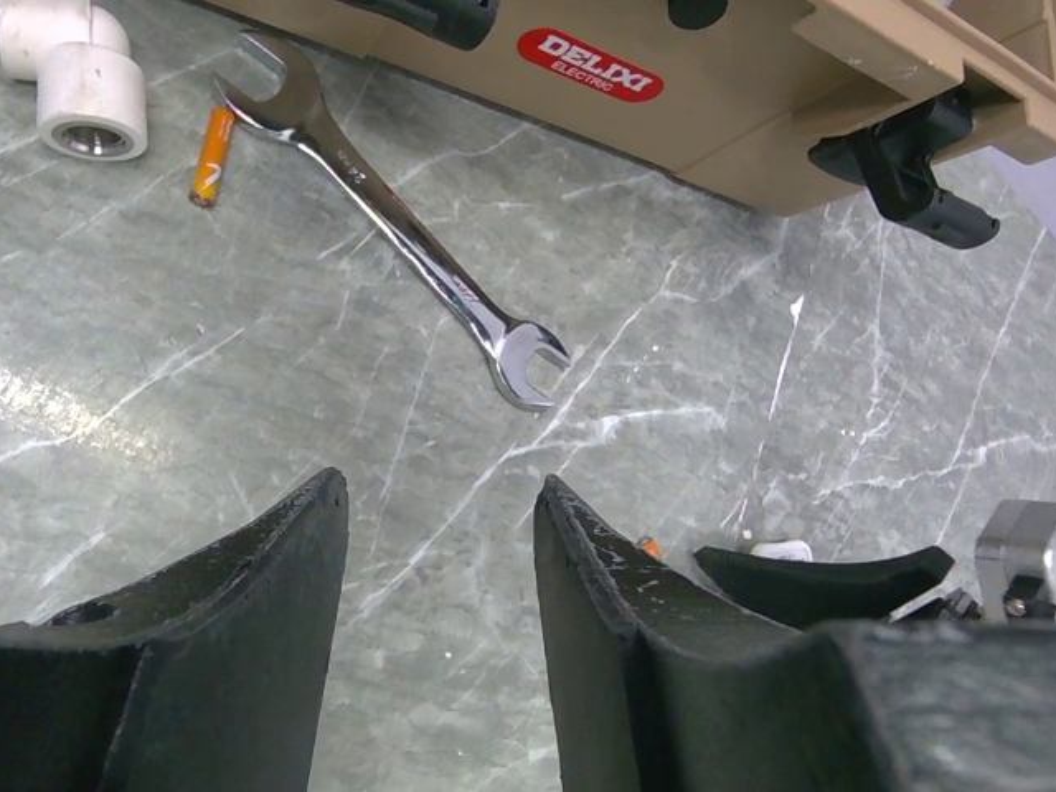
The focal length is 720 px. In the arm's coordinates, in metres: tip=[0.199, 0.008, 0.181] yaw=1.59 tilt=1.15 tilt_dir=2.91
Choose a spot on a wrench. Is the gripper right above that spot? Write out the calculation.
Wrench: pixel (289, 119)
Where the gripper would land: (253, 512)
Error right in the image: about 0.000 m
Error up in the image: about 0.177 m
Image right, in the arm's axes = (cos(yaw), sin(yaw)) = (cos(1.59), sin(1.59)) = (-0.019, 1.000)
Image up, in the arm's axes = (-sin(yaw), cos(yaw)) = (-1.000, -0.019)
Move = error right * image right + error up * image up = 0.000 * (-0.019, 1.000) + 0.177 * (-1.000, -0.019) = (-0.177, -0.003) m
Target = tip + move = (0.199, 0.008) + (-0.177, -0.003) = (0.022, 0.005) m
Length of the move = sqrt((-0.177)^2 + (-0.003)^2) = 0.177 m
Lined up (within 0.02 m)? 0.177 >= 0.02, so no
